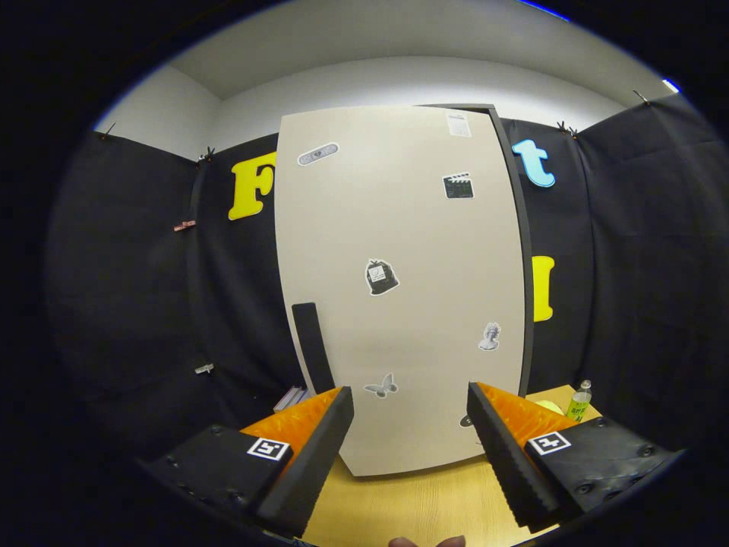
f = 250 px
- need distance the spot at pixel (436, 235) to the small green-labelled bottle near (579, 403)
Tell me briefly.
- Just about 714 mm.
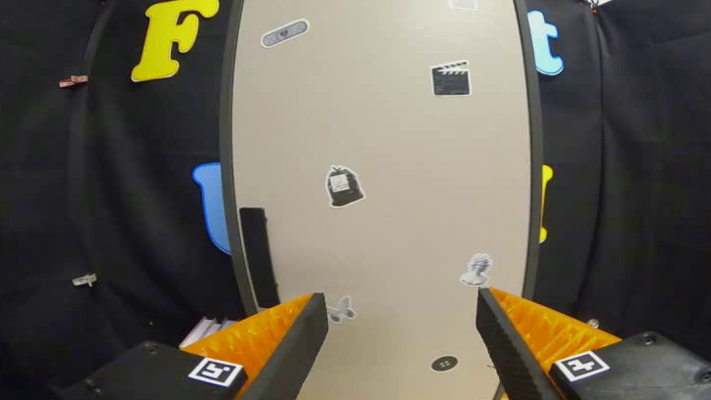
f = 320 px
- need distance the shoe cabinet near (381, 186) to the spot at pixel (203, 350)
Tell me briefly.
- Just about 282 mm.
